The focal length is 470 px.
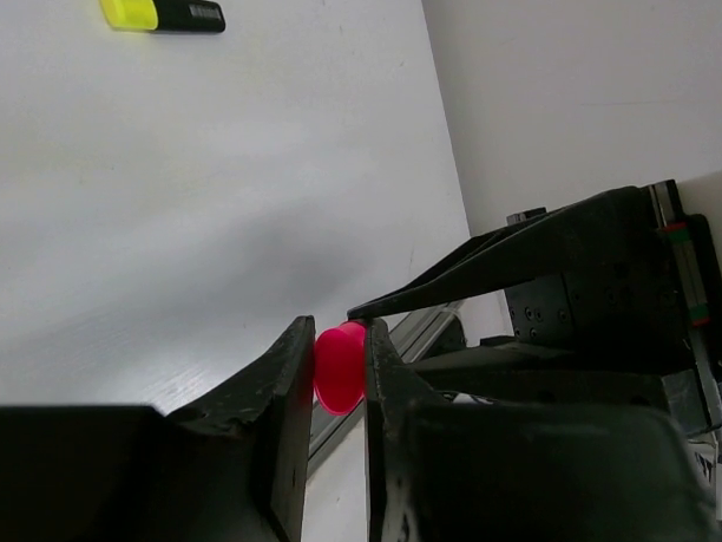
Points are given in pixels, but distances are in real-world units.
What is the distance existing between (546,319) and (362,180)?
40.1cm

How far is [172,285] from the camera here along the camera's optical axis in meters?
0.35

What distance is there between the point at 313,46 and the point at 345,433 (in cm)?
42.4

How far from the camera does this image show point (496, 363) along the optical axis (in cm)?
17.6

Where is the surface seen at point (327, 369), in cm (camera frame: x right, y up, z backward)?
(-1.0, -3.0, -14.2)

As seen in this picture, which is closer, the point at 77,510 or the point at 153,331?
the point at 77,510

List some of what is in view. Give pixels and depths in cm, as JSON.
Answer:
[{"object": "yellow-capped highlighter", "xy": [159, 11], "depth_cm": 34.0}, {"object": "pink cap", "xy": [340, 369], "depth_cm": 14.3}]

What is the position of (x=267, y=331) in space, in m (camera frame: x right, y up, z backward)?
(-0.085, -0.055, -0.420)

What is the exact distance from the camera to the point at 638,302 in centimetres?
15.0

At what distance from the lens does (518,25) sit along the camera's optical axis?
2.438 feet

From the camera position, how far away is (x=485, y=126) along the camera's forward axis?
2.707 ft

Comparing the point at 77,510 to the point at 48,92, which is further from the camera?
the point at 48,92

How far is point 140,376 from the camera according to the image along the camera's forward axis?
1.050 feet

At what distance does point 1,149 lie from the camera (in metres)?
0.26

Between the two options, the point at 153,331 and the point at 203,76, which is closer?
the point at 153,331

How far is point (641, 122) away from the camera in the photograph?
0.70 meters

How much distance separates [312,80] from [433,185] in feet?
0.96

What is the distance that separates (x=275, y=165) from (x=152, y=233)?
14.9 centimetres
